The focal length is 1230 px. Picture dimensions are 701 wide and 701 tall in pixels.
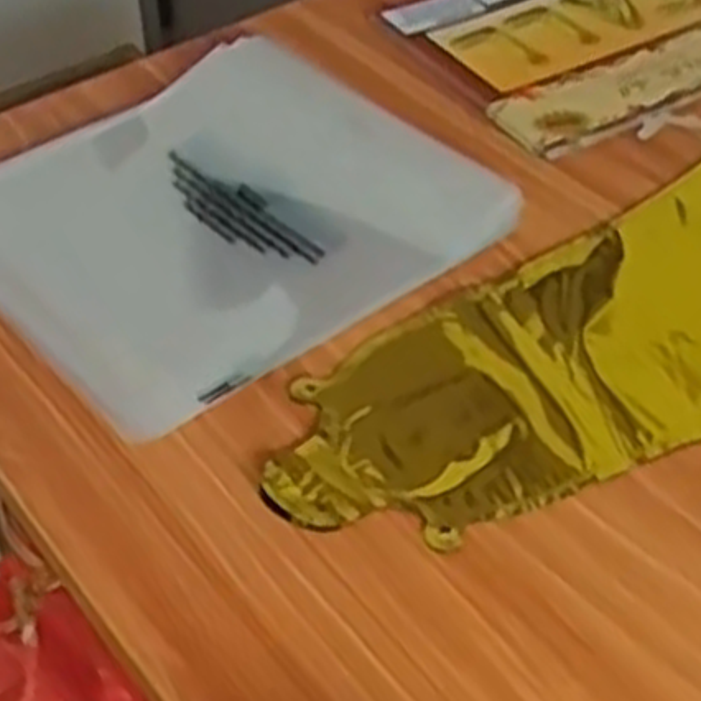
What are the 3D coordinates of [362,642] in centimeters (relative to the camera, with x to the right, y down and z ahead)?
(0.4, 10.0, 41.8)

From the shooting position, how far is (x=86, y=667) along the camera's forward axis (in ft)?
1.823

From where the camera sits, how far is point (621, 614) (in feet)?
1.409

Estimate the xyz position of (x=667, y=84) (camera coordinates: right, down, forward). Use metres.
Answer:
(0.167, -0.139, 0.670)

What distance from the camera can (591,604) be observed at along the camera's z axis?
0.432 meters

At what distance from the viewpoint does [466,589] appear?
440 mm

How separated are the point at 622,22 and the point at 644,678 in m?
0.424

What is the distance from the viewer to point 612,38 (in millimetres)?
701

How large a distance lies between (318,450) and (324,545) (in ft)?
0.165

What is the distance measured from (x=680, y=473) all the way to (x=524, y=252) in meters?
0.143

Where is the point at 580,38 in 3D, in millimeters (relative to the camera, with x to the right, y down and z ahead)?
(126, -171, 701)

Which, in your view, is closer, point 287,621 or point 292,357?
point 287,621

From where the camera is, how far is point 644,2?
0.727m

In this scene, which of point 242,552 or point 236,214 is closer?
point 242,552

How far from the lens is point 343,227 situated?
58.0 centimetres

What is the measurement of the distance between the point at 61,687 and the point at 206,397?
164 millimetres

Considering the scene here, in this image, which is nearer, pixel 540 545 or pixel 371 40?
pixel 540 545

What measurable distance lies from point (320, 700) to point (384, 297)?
0.677ft

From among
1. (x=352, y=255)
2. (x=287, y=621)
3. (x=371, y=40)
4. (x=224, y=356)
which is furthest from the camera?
(x=371, y=40)

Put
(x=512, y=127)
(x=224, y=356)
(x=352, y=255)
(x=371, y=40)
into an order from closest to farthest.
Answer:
1. (x=224, y=356)
2. (x=352, y=255)
3. (x=512, y=127)
4. (x=371, y=40)

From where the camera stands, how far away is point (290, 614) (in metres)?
0.424

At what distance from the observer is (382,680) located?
40.7cm

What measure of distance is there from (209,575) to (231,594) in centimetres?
1.2
